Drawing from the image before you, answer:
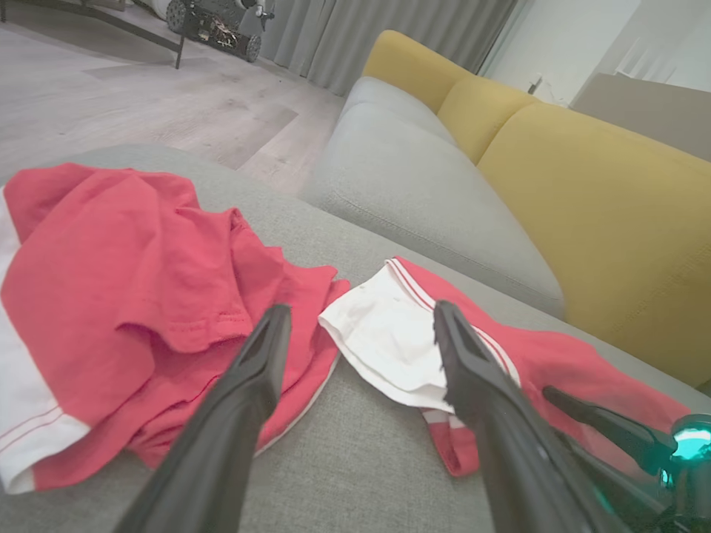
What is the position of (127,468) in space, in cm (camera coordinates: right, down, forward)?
(-10.0, 8.8, 15.2)

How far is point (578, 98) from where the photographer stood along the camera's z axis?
1.649 metres

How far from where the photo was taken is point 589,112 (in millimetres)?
1526

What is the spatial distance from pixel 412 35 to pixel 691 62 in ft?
7.540

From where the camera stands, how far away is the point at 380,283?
308 millimetres

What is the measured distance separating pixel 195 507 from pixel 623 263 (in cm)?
83.0

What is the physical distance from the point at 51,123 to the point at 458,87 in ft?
7.126

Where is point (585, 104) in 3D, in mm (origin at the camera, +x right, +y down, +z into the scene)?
(1014, -718, 1583)

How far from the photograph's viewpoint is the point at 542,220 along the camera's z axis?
38.52 inches

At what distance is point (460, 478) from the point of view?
0.211 meters

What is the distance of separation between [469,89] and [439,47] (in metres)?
1.432

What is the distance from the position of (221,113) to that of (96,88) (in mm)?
480

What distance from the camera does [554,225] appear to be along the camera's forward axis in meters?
0.923

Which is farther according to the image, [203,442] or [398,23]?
[398,23]

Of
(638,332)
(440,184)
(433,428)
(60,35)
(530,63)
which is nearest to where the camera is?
(433,428)

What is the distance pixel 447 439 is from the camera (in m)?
0.217

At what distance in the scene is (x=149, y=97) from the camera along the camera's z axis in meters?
1.443

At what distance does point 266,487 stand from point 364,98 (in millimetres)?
1726

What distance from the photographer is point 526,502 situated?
0.054 meters

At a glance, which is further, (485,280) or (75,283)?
(485,280)

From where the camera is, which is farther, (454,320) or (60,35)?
(60,35)

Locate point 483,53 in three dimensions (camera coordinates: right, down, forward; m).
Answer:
(1.130, -1.885, 3.223)

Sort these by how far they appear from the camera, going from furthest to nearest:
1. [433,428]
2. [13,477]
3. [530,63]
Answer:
[530,63] > [433,428] > [13,477]
